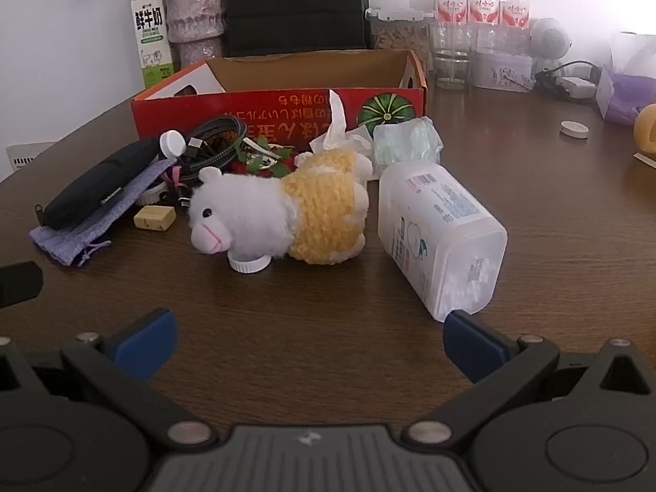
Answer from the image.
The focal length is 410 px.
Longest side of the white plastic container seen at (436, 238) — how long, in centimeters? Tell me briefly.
It measures roughly 10.1 centimeters.
